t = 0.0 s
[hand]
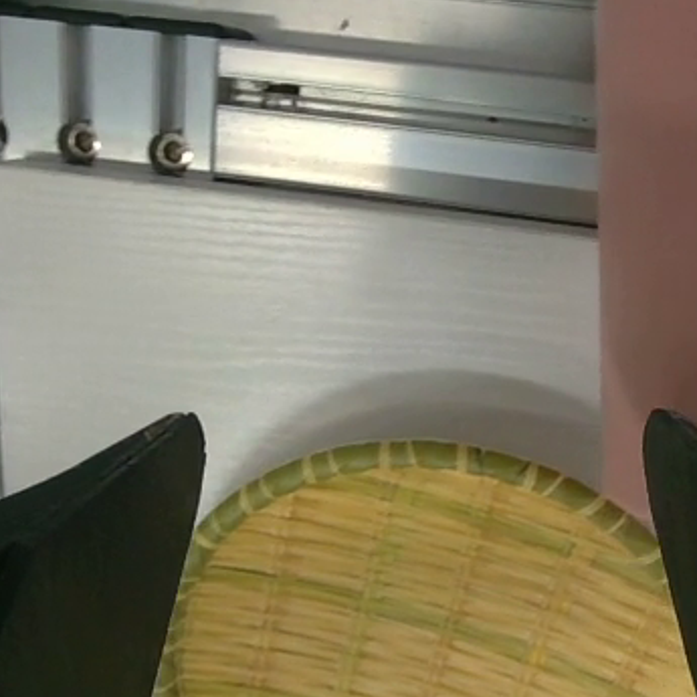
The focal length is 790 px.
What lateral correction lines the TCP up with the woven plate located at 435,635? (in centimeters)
0.6 centimeters right.

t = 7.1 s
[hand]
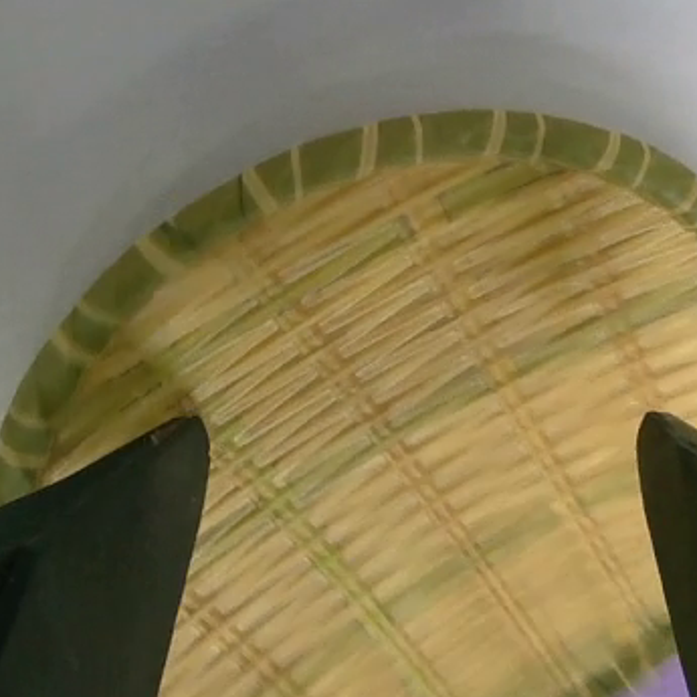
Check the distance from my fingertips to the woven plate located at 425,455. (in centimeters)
3.0 centimeters.

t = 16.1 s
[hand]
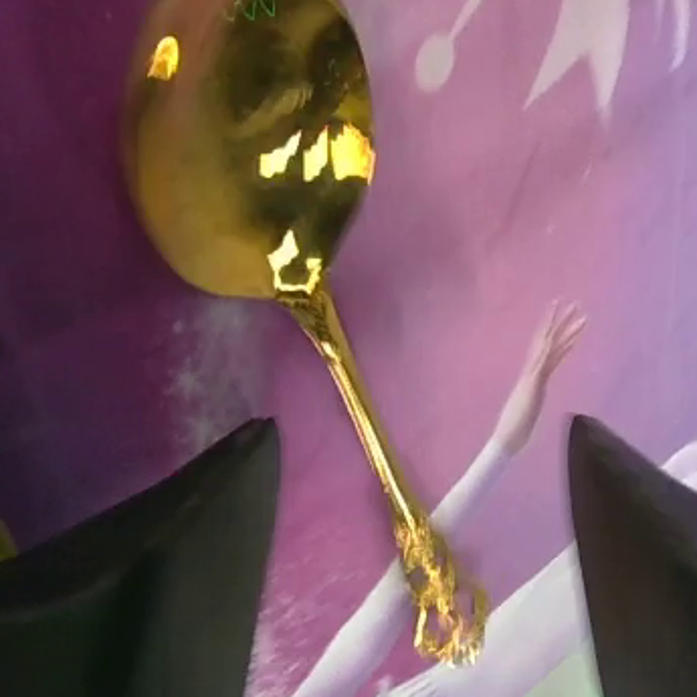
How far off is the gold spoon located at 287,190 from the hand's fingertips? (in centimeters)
5.3 centimeters.

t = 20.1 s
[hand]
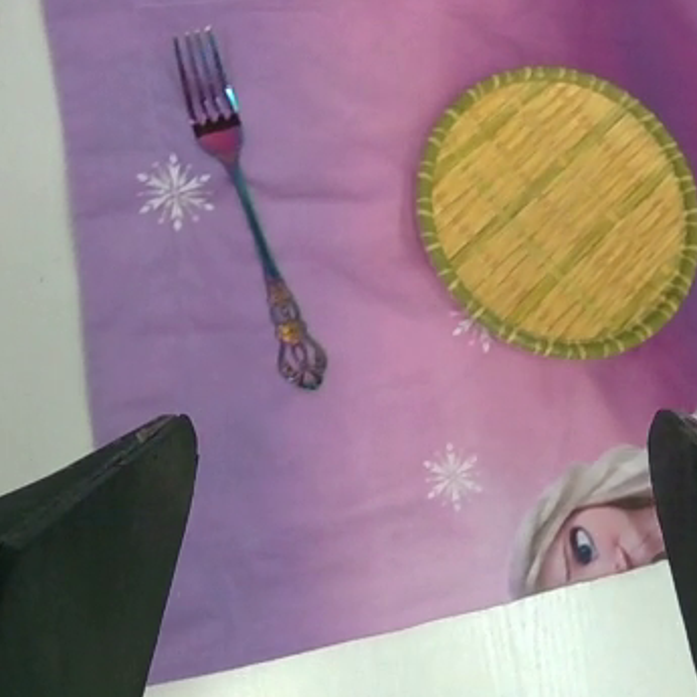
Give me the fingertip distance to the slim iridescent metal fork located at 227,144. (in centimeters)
32.9 centimeters.

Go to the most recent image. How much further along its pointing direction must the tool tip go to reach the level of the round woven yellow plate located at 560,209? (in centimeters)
28.4 centimeters.

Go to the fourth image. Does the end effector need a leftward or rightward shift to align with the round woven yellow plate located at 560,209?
Right.

